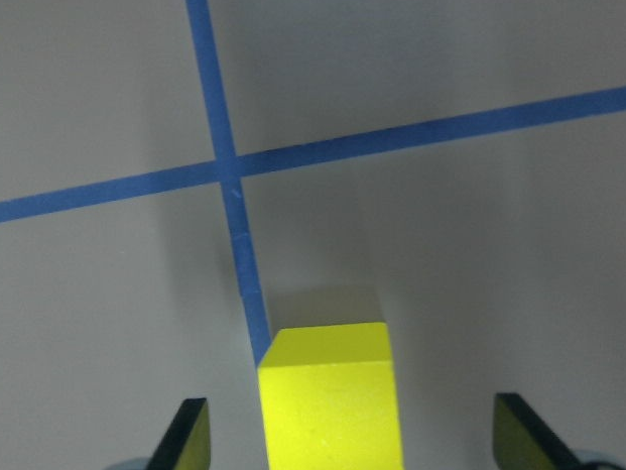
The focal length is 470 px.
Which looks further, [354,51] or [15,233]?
[15,233]

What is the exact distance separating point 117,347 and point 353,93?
0.16m

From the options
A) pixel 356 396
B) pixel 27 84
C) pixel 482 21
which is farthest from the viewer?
pixel 27 84

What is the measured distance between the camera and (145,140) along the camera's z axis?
0.21 metres

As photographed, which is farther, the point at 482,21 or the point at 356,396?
the point at 482,21

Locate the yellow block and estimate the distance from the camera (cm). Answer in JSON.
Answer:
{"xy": [330, 408], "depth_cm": 16.4}

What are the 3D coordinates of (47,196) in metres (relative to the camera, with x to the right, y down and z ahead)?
(-0.126, -0.019, 0.223)

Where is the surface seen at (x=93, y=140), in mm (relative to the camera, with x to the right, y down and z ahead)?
(-103, -44, 218)

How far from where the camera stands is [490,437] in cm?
20.9

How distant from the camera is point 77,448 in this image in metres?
0.23

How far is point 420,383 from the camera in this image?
0.690ft

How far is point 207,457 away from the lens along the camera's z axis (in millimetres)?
143

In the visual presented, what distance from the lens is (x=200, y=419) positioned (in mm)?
135

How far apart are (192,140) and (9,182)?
0.09 meters

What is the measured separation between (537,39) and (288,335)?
163mm

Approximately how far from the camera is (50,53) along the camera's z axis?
8.57 inches

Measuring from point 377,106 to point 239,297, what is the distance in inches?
4.16

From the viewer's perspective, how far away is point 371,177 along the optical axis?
20.6 centimetres
